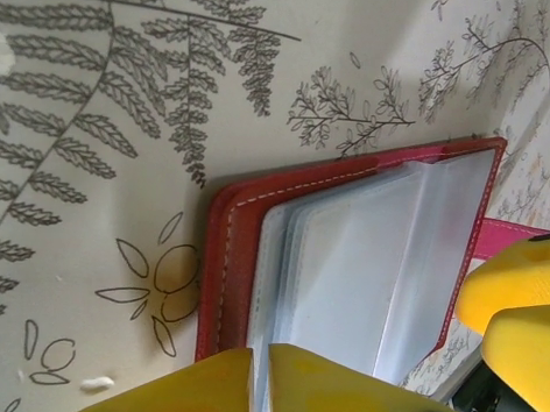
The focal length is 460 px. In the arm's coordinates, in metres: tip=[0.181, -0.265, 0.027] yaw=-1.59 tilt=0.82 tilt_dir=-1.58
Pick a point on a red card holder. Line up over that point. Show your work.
Red card holder: pixel (240, 206)
Spot straight below the gripper: (217, 337)
Gap right in the image ≈ 0.001 m
Gap up in the image ≈ 0.035 m
Image right, in the arm's axes = (cos(yaw), sin(yaw)) = (cos(-1.59), sin(-1.59)) = (-0.019, -1.000)
Image up, in the arm's axes = (-sin(yaw), cos(yaw)) = (1.000, -0.019)
Move = gap right × image right + gap up × image up = 0.001 × (-0.019, -1.000) + 0.035 × (1.000, -0.019) = (0.035, -0.002) m
Target = tip + move = (0.181, -0.265) + (0.035, -0.002) = (0.216, -0.267) m
Distance to move = √(0.035² + (-0.002)²) = 0.035 m
Lined up already (within 0.02 m)? 0.035 ≥ 0.02, so no
